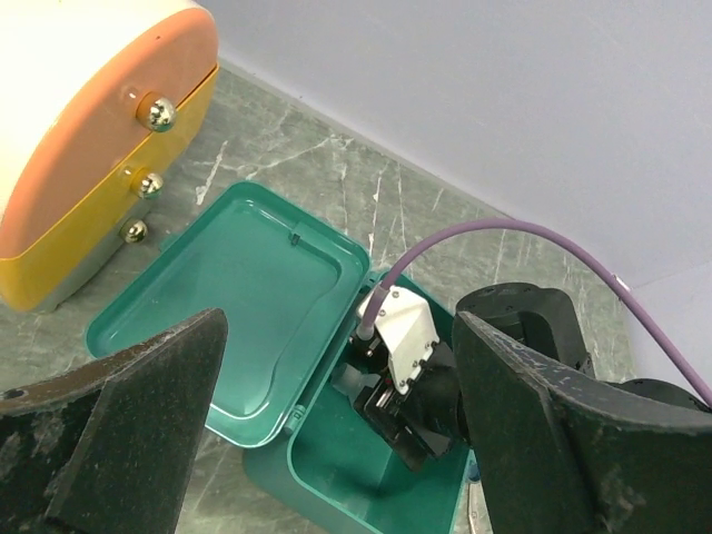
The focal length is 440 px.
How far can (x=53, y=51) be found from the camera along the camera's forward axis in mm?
197

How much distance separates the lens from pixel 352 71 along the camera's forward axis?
608mm

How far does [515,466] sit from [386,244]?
1.713 feet

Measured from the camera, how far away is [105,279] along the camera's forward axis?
1.322 ft

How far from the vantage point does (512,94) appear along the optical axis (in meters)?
0.605

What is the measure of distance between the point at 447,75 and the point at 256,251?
381mm

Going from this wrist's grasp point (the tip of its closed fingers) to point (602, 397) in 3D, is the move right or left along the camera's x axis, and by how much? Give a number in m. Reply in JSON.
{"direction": "right", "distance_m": 0.044}

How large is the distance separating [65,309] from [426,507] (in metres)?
0.360

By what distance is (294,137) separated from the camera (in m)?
0.602

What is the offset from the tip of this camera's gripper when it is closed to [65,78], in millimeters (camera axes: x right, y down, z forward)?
(-134, -106, 48)

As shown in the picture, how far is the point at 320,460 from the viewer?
1.436ft

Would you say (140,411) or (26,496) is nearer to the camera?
(26,496)

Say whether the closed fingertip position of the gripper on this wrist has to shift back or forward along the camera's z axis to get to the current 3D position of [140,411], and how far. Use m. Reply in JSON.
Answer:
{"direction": "back", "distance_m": 0.056}

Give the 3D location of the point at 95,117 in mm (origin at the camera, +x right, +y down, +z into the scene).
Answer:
(-128, -75, 212)

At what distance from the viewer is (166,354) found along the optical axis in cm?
10.6

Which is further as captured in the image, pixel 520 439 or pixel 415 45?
pixel 415 45

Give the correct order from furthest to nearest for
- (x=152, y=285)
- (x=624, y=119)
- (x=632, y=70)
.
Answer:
(x=624, y=119)
(x=632, y=70)
(x=152, y=285)

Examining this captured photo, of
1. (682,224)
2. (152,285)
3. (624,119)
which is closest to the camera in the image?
(152,285)

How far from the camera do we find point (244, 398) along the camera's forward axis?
0.333m

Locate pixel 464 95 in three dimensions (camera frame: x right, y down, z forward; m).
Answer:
(0.156, -0.249, 0.616)

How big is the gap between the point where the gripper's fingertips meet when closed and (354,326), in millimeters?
229

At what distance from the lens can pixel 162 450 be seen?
10.4 cm

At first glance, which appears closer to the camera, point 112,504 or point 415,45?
point 112,504

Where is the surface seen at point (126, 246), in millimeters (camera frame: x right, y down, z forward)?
(-225, -23, 425)

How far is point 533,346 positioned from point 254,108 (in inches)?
19.00

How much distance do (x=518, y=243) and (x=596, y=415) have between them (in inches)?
30.28

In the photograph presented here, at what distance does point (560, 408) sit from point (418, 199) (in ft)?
2.071
